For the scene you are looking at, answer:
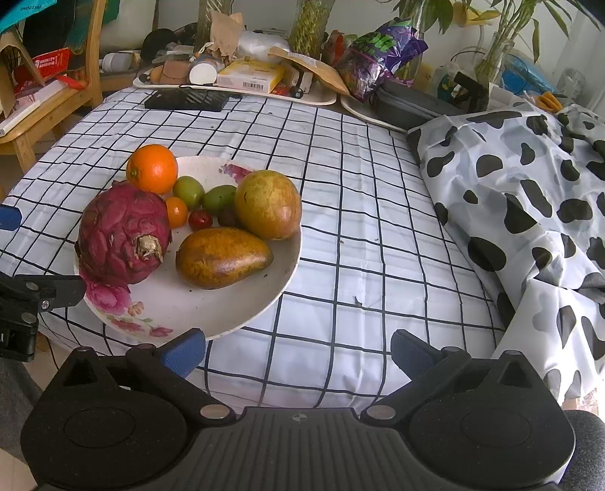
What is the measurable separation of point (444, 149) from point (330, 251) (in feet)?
0.91

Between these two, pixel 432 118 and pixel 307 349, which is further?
pixel 432 118

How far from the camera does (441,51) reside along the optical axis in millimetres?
781

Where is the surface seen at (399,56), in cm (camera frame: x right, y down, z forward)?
(20.0, -41.2, 42.6)

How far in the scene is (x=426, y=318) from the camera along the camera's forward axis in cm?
25.1

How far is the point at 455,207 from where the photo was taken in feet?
1.12

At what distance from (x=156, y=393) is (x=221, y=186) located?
9.06 inches

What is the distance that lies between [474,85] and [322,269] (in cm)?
57.3

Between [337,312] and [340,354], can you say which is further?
[337,312]

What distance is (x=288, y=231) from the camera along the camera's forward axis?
0.724ft

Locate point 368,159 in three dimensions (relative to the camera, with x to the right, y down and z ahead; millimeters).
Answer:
(103, -153, 391)

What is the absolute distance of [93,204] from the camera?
0.530 feet

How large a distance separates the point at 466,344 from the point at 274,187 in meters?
0.23

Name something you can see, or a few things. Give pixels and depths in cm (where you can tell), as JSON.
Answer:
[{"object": "red dragon fruit", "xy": [123, 236], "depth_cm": 16.5}, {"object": "white floral plate", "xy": [212, 310], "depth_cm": 21.1}, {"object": "cow-print cloth", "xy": [529, 212]}]

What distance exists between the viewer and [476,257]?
299mm

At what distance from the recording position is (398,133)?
47.5 centimetres

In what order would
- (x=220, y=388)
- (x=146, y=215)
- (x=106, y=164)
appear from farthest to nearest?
(x=106, y=164) → (x=220, y=388) → (x=146, y=215)

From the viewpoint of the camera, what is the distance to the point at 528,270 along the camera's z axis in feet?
0.75
